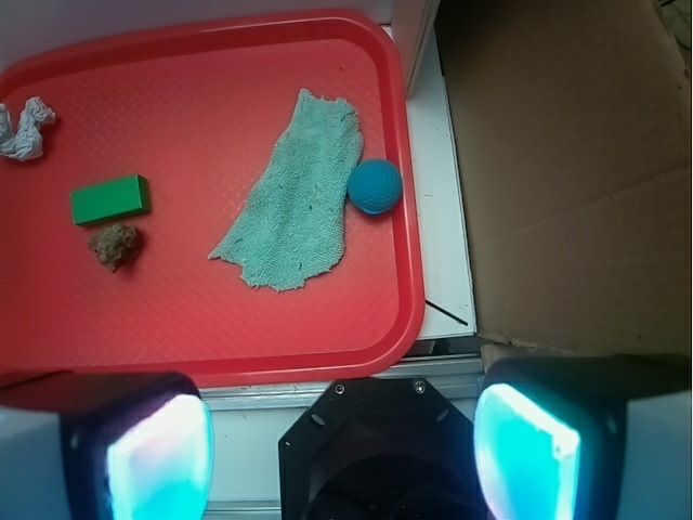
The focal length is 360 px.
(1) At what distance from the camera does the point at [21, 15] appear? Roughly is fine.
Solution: I'd estimate 26 centimetres.
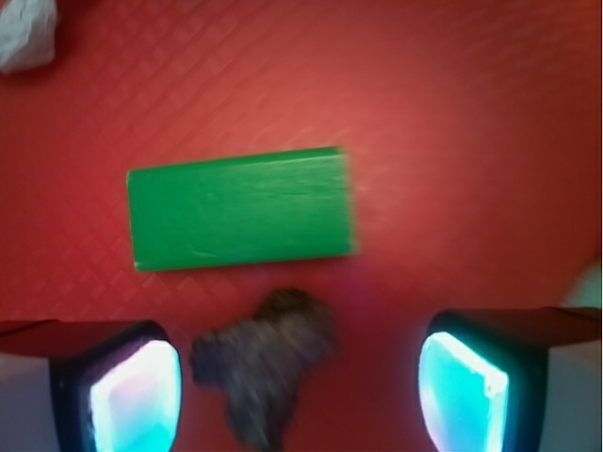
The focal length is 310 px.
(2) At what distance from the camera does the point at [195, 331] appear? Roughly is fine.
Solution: I'd estimate 10 centimetres.
